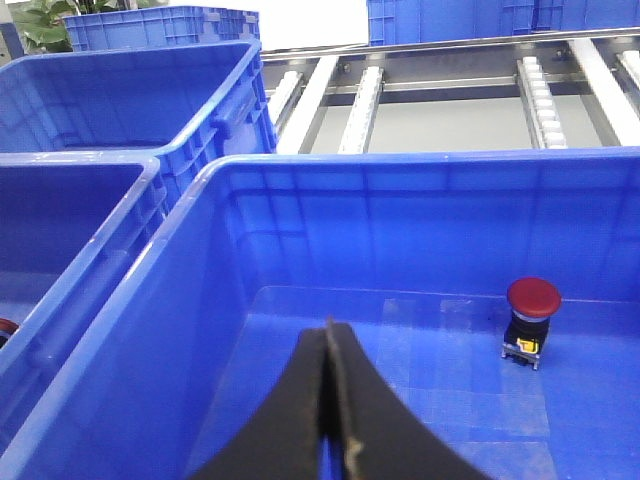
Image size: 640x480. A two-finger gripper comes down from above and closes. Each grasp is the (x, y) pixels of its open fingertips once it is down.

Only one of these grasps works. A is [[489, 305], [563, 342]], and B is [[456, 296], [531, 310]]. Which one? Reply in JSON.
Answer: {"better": "A", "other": "finger_hits_object"}

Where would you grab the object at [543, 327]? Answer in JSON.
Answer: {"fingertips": [[490, 308], [569, 328]]}

